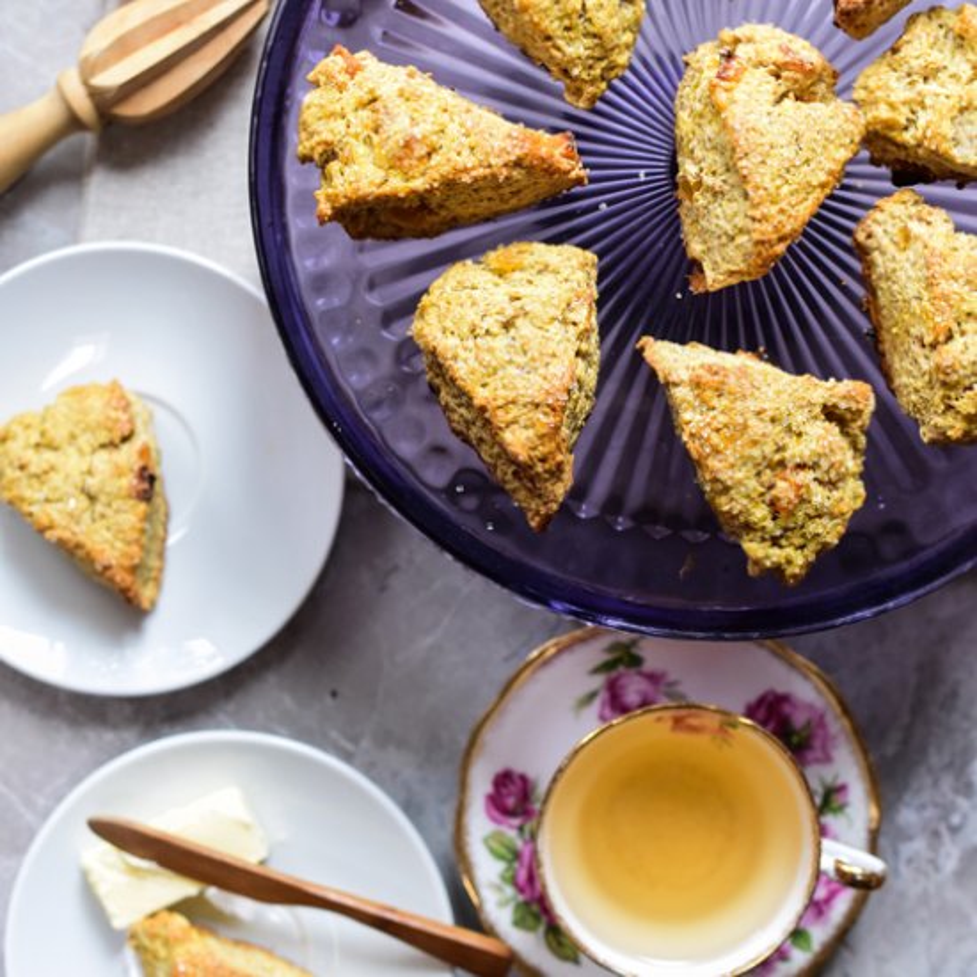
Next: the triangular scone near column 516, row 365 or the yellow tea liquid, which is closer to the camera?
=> The triangular scone.
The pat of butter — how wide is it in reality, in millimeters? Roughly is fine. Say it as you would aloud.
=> Twenty-eight millimetres.
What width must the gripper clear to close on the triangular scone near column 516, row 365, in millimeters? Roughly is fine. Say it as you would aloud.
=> Forty-seven millimetres.
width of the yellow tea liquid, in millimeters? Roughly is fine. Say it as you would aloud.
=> Eighty-one millimetres.
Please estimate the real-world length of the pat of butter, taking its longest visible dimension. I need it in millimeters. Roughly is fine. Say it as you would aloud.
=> Fifty-eight millimetres.
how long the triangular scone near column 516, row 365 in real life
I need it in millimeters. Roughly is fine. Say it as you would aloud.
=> Seventy-eight millimetres.
